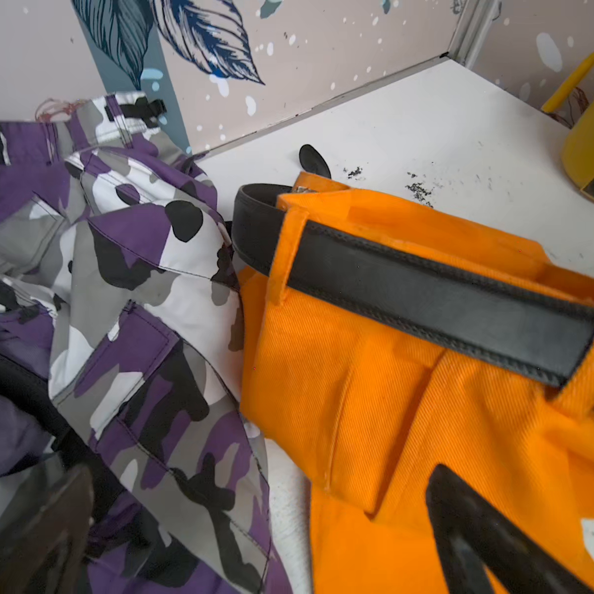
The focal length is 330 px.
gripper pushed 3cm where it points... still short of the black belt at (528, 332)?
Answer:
Yes.
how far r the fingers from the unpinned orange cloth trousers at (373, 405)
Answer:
10.8cm.
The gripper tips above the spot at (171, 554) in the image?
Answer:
Yes.
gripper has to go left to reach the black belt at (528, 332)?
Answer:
No.
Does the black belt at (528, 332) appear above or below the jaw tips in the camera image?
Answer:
Above.
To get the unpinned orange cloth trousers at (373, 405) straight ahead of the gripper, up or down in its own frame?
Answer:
Down.
